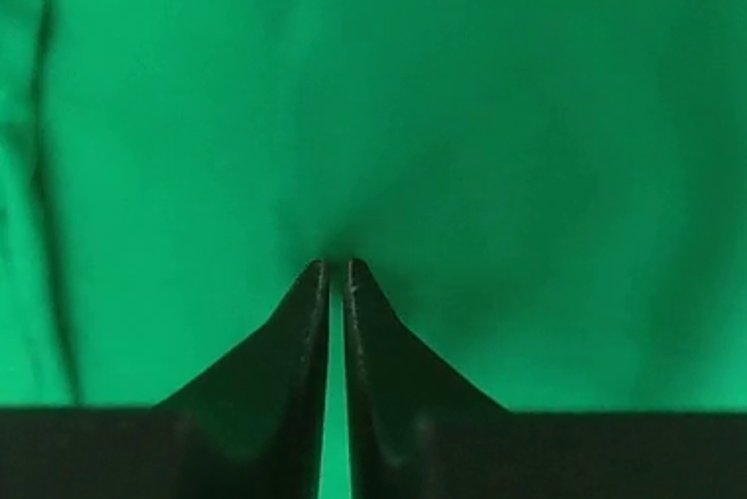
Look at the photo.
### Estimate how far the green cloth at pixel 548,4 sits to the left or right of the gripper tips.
31 millimetres right.

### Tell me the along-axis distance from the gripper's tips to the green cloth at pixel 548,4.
9 millimetres.

